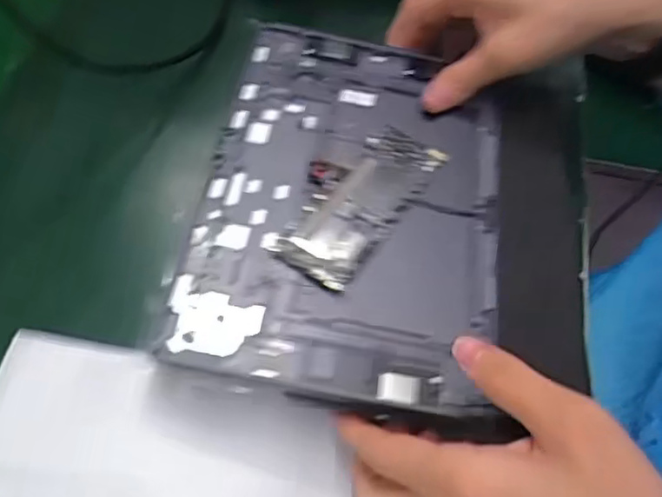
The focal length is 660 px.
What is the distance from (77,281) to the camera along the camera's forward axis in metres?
0.406

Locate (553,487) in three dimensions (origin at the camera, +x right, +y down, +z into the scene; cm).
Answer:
(8.4, 9.0, 24.8)

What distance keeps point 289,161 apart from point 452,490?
0.689 feet

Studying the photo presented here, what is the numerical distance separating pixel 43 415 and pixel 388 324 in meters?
0.177

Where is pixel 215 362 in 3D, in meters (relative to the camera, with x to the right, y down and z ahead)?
(-0.055, 0.054, 0.314)

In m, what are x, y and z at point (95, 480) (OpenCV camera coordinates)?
(-0.112, 0.111, 0.313)

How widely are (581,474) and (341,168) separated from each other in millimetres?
215

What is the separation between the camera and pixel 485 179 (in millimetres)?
398

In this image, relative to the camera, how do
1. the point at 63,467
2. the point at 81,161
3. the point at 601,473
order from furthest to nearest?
1. the point at 81,161
2. the point at 63,467
3. the point at 601,473

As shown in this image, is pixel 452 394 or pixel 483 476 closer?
pixel 483 476

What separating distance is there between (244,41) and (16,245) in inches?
7.71

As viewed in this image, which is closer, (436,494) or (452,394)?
(436,494)

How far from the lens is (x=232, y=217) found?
36.4 cm

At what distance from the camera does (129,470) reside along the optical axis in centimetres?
31.7

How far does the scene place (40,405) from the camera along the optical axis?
326 millimetres

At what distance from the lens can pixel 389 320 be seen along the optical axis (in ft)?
1.110

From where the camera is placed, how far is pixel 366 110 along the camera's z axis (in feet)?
1.393

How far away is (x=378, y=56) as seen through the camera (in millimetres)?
453

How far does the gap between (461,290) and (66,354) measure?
0.685ft

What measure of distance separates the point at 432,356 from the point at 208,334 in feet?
0.365

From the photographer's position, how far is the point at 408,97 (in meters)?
0.435

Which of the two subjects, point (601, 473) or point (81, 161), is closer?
point (601, 473)

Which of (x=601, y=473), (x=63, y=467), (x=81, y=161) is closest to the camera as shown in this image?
(x=601, y=473)
